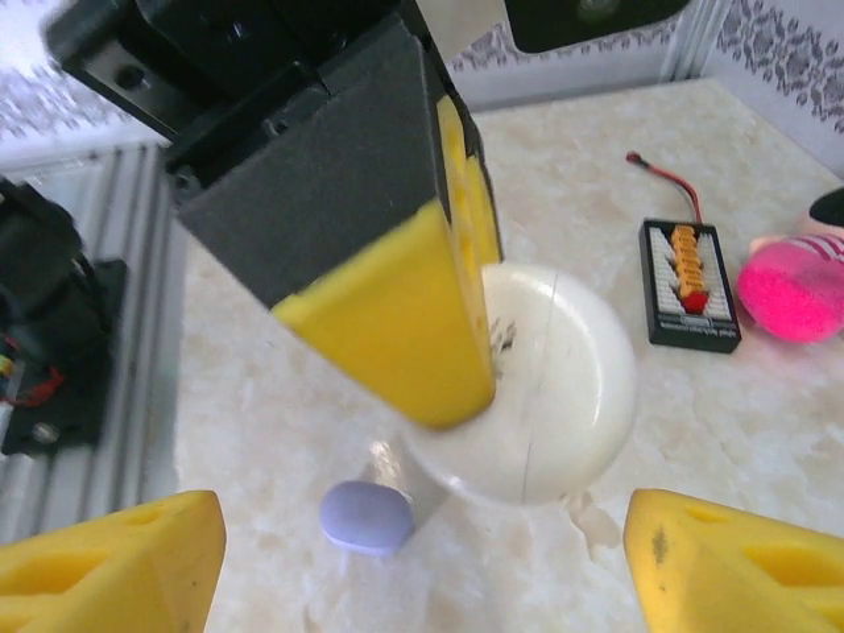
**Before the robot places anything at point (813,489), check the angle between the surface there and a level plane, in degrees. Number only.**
0

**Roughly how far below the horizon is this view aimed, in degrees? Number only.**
50

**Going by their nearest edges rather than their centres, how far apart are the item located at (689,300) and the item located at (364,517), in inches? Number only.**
9

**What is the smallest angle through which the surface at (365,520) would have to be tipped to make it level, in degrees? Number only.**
6

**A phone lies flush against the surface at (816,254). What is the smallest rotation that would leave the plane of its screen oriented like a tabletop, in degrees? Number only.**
10

